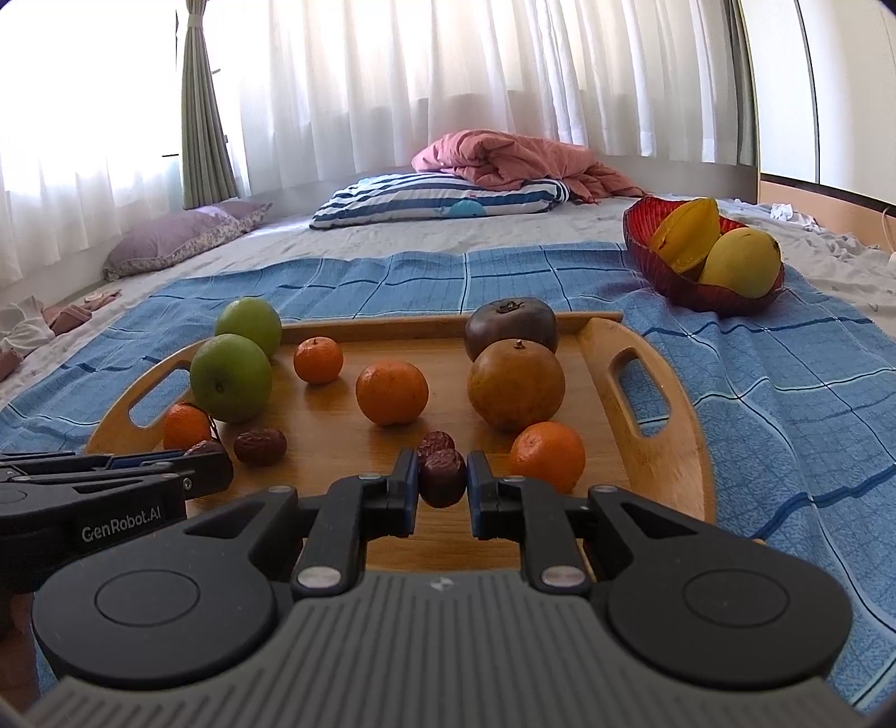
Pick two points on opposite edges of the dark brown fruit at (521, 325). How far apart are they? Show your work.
Actual size ≈ 6.4 cm
Opposite edges: (465, 332), (556, 322)
Size in the image = √((556 − 465)² + (332 − 322)²) = 92 px
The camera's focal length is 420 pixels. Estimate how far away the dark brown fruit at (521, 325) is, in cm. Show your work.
Depth = focal length × actual size ÷ size in the image = 420 × 6.4 ÷ 92 = 29.2 cm
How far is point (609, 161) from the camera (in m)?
1.436
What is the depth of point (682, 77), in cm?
121.5
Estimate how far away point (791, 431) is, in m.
0.192
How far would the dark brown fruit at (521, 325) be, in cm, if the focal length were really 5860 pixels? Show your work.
Depth = focal length × actual size ÷ size in the image = 5860 × 6.4 ÷ 92 = 407.7 cm
